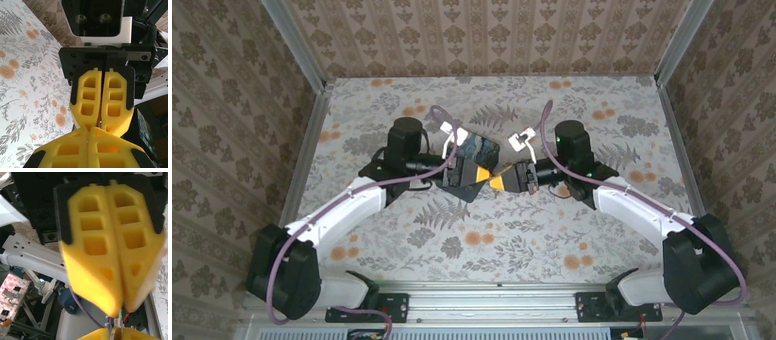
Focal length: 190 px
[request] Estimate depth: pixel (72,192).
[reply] 101 mm
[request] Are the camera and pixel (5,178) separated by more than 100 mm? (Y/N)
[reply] Y
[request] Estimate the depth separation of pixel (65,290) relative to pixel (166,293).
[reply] 536 mm
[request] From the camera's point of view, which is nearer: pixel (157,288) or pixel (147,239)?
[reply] pixel (147,239)
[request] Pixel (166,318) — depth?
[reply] 367 mm
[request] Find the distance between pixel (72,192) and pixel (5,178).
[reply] 239 mm
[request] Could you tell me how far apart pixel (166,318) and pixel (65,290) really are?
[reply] 625 mm
